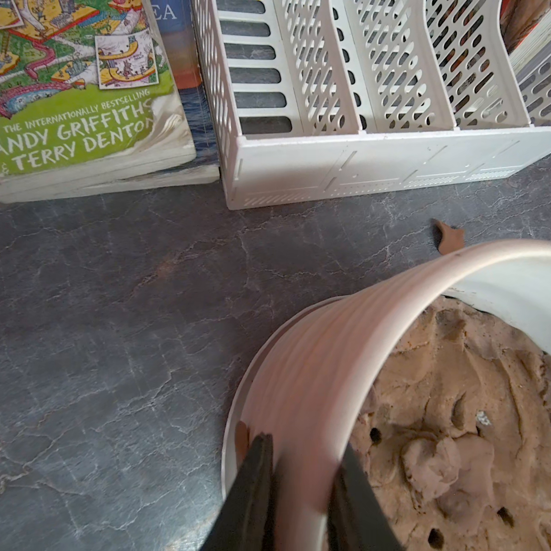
Q: Needed: the hand-frame displacement taking the fingertips to the white slotted file rack located at (387, 161).
A: right: 6.8 cm / up: 5.2 cm / forward: 19.2 cm
